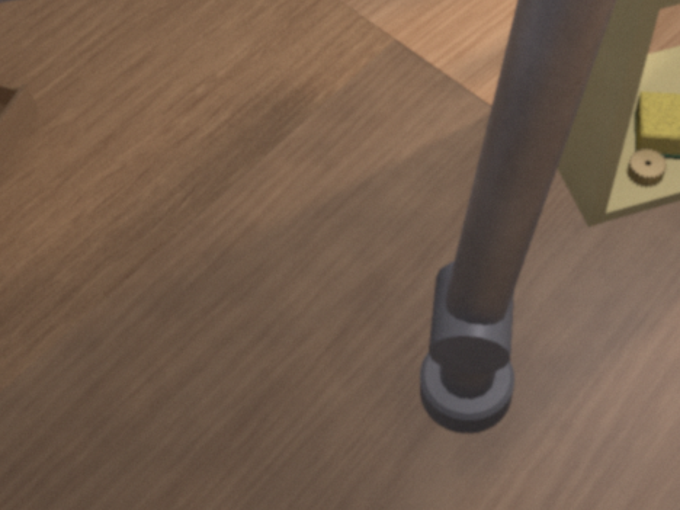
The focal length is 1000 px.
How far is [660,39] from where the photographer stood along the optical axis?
1037mm

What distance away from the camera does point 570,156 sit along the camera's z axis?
91.0cm

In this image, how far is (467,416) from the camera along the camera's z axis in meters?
0.785

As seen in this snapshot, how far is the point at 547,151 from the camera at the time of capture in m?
0.532

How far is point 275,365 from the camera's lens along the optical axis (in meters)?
0.859

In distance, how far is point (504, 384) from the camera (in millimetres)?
796

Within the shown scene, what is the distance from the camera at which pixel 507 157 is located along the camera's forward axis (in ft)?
1.774

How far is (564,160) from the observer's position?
92.8 centimetres

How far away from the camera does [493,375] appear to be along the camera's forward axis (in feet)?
2.552
